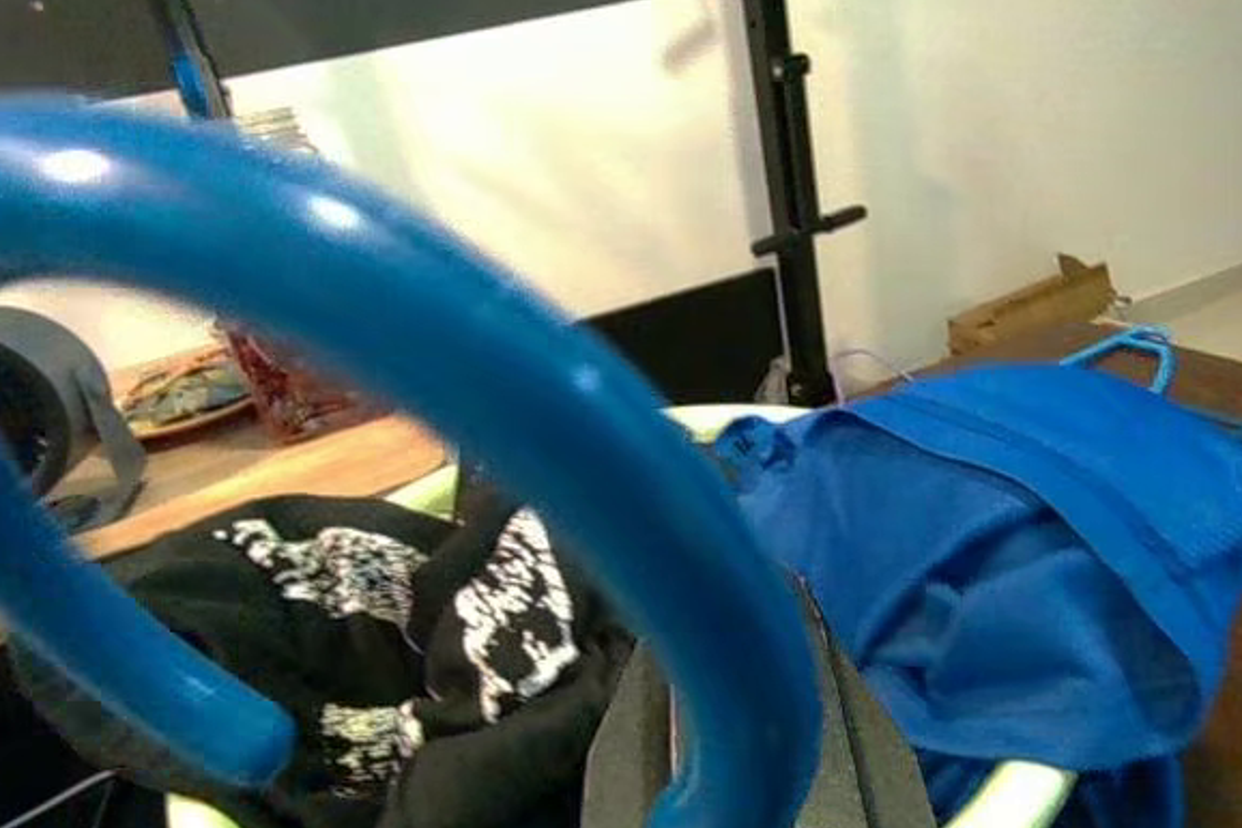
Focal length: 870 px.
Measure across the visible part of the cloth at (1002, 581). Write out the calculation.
True size ~ 17.0 cm
Edge pixels: (731, 470), (1222, 672)
Apparent size = sqrt((1222 - 731)**2 + (672 - 470)**2) = 531 px
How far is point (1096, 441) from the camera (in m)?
0.26
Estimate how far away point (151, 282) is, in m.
0.05
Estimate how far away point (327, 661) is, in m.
0.30
